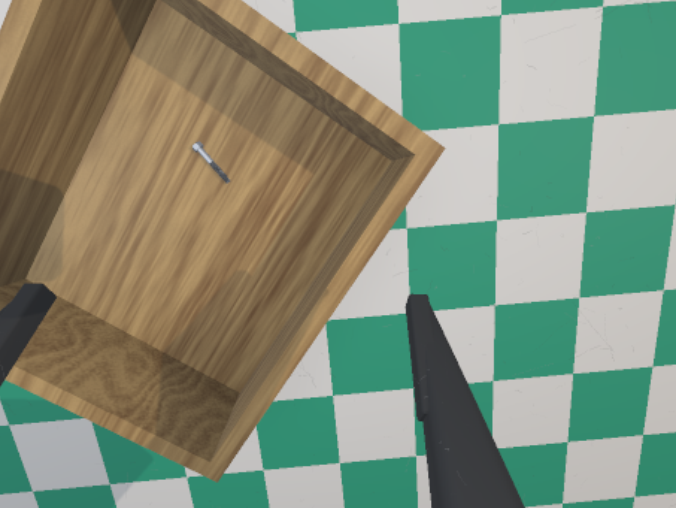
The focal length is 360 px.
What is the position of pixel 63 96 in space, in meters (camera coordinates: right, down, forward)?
(-0.112, -0.064, 0.148)

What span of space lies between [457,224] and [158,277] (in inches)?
6.48

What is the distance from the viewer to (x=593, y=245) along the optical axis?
0.197 m

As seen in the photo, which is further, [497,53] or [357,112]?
[497,53]

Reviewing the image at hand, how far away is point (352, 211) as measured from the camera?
18.8 cm

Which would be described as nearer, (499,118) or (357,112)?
(357,112)

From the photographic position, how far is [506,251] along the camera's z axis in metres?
0.197

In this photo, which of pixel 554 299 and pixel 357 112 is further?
pixel 554 299

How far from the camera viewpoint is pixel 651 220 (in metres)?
0.195

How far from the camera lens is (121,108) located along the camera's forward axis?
0.576 ft

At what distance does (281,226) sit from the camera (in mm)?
189

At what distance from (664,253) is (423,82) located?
16.7 centimetres

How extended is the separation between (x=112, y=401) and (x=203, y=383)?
4.9cm

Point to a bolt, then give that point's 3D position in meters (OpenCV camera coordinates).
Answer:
(209, 160), at (-0.063, -0.046, 0.178)

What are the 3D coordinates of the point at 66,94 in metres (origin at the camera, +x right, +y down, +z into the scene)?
(-0.111, -0.065, 0.149)

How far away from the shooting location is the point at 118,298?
0.642 feet

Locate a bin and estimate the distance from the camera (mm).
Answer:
(158, 215), 187 mm

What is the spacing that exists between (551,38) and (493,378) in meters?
0.185

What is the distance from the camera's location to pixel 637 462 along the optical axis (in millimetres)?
228
